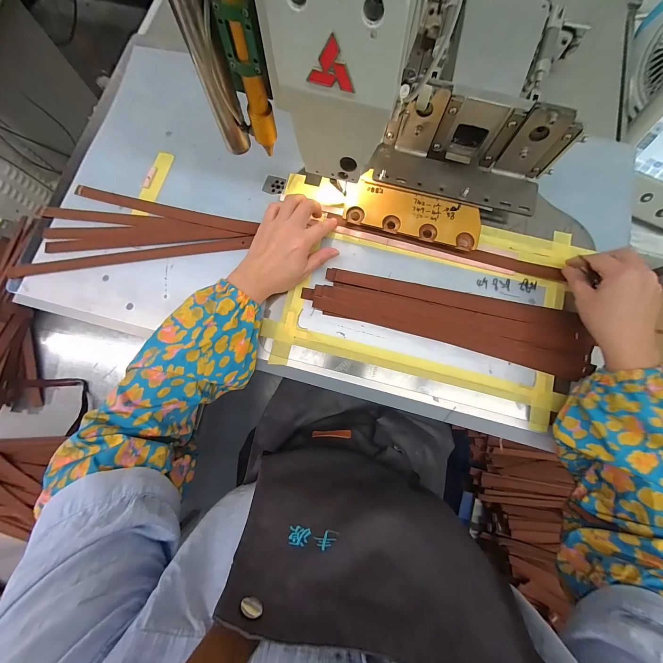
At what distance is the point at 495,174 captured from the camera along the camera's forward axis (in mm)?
392

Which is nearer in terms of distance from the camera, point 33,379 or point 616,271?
point 616,271

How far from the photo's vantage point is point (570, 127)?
325mm

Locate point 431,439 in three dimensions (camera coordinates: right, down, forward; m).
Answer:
(0.195, 0.210, 0.566)

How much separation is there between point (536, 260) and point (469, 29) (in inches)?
12.00

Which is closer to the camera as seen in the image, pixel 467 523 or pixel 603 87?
pixel 603 87

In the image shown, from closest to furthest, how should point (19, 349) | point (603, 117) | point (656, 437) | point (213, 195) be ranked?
point (656, 437) → point (213, 195) → point (603, 117) → point (19, 349)

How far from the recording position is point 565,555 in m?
0.311

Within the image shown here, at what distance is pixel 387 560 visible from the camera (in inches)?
9.19

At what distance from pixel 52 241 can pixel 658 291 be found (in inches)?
29.50

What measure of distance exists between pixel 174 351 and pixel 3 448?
0.611 metres

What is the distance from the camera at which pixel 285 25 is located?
7.81 inches

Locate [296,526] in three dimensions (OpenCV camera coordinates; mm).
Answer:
(-30, 164, 244)

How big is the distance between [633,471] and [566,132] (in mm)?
366

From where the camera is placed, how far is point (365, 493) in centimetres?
31.1

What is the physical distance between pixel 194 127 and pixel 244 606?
22.74 inches

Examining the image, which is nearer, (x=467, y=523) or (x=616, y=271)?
(x=616, y=271)

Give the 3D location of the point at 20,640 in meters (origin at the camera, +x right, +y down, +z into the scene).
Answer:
(-0.166, 0.166, 0.156)

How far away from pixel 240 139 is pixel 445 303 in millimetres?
327

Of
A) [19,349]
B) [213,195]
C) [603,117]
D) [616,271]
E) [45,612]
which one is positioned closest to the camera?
[45,612]

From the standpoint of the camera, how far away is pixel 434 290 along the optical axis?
1.283ft

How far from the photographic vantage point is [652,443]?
286mm

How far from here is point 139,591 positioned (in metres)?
0.203
